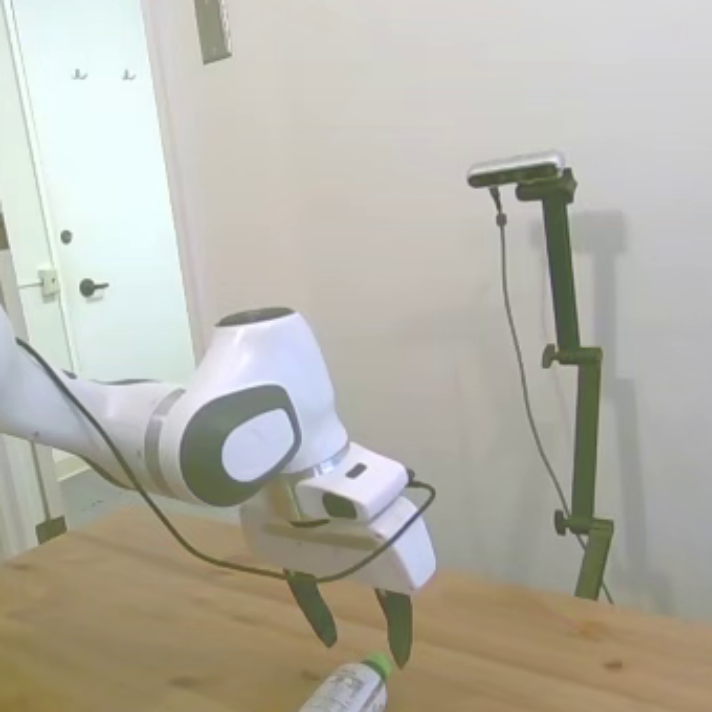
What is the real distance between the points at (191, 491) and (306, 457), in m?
0.113
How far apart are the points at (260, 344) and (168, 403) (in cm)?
8.4
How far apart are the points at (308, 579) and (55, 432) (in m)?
0.289
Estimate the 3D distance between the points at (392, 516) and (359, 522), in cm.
2.7
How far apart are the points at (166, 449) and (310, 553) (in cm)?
20.6
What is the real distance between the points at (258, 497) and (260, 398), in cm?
17.4
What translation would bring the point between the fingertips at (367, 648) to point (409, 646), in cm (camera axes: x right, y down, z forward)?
3.3, -1.2, -3.7
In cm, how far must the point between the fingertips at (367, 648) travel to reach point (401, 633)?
6.4
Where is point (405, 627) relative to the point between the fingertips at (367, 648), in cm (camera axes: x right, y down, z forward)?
2.7, -3.3, -4.9
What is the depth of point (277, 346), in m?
0.644
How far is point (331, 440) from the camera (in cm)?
68.2
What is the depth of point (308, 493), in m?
0.676
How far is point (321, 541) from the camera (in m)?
0.728
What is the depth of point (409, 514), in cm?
67.3
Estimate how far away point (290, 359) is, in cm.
65.0
